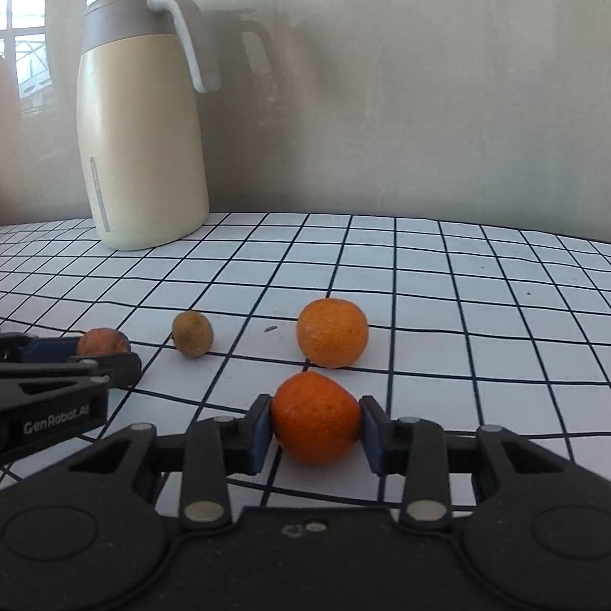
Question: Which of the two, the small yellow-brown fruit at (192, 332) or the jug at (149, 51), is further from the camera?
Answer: jug

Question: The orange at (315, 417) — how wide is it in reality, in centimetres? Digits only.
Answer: 3.2

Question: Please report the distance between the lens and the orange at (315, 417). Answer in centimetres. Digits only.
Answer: 12.0

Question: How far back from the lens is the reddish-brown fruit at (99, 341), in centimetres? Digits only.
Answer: 18.4

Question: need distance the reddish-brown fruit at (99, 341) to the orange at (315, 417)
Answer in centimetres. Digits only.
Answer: 13.7

